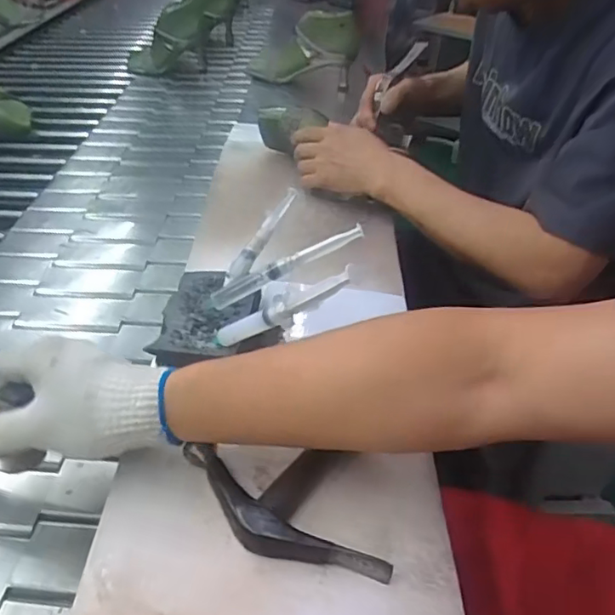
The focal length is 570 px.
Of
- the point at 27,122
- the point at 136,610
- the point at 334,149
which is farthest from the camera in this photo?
the point at 27,122

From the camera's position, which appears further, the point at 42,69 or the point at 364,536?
the point at 42,69

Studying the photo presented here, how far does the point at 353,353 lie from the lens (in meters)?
0.384

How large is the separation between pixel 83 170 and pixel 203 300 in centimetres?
58.0

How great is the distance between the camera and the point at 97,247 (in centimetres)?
78.5

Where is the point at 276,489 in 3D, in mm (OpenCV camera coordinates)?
(-24, 136, 421)

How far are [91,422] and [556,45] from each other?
2.029ft

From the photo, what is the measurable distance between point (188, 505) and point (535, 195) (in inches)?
19.11

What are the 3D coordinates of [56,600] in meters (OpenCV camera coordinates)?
(-0.186, 0.217, 0.404)

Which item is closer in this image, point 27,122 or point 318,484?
point 318,484

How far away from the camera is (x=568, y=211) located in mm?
632

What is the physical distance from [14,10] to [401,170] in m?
1.491

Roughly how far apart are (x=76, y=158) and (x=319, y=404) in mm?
852

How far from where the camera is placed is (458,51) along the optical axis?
2.625 m

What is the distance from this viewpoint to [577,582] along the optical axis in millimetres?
505

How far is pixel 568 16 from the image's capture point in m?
0.650

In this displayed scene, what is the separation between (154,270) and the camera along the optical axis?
74.5 centimetres

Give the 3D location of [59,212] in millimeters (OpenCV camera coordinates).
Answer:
(-385, -147, 866)

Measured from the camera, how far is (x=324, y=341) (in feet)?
1.304

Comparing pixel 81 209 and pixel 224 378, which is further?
pixel 81 209

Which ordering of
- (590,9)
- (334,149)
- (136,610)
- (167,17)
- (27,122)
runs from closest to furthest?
(136,610)
(590,9)
(334,149)
(27,122)
(167,17)

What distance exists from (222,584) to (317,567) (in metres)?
0.065

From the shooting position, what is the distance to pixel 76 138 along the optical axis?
3.613ft
